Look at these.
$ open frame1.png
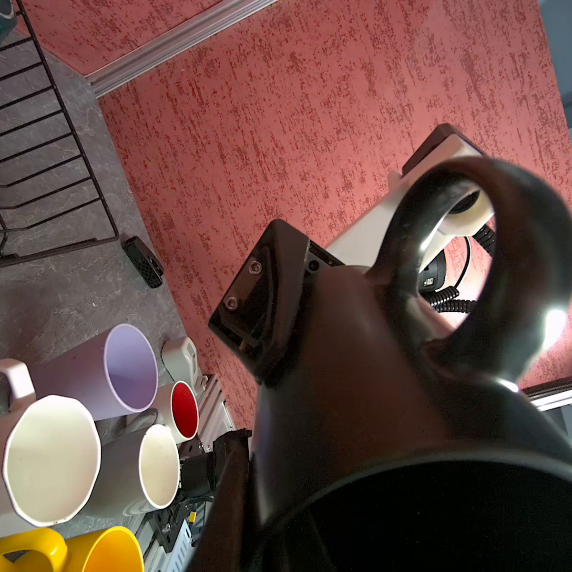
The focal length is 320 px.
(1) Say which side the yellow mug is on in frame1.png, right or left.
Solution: left
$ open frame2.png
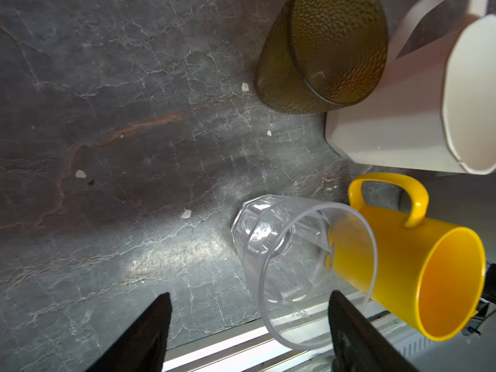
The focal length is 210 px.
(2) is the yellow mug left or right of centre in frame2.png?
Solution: right
